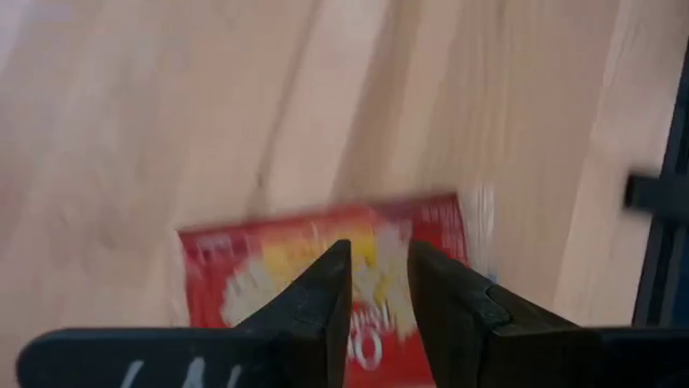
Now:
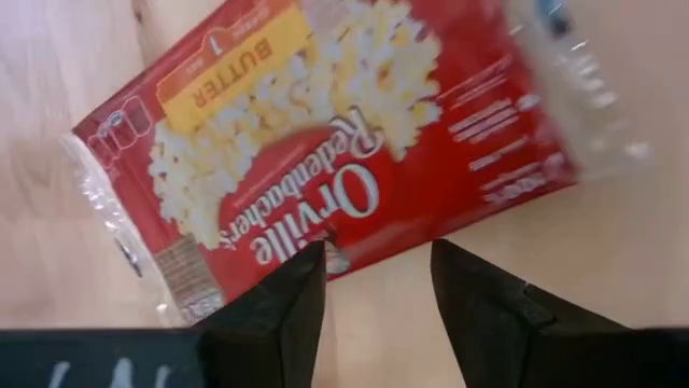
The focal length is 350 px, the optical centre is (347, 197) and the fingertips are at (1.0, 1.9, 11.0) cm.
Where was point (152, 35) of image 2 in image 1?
[264, 197]
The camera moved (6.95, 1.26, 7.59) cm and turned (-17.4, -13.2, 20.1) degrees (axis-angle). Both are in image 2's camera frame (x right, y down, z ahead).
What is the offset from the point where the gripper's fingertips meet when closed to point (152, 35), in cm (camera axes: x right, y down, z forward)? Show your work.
Match in image 1: (264, 197)
Lens distortion: small
With the camera's turn undone = (264, 197) rotated by (17.4, 13.2, -20.1) degrees = (330, 106)
Disparity in x = 330 − 152 = 178 px
Pixels from centre = 330 − 347 = -17 px
Depth = (focal length × move right − pixels from centre × move ahead) ÷ disparity = (350 × 6.95 − (-17) × 7.59) ÷ 178 = (2432.5 − (-129.03)) ÷ 178 = 2561.53 ÷ 178 = 14.4 cm
Right of the camera ≈ -8.1 cm
Down from the camera ≈ -6.8 cm
Offset = (right, down, depth) − fingertips = (-8.1, -6.8, 14.4) − (1.0, 1.9, 11.0) = (-9.1, -8.7, 3.4) cm
If I closed now, would that point be between the fingertips? no
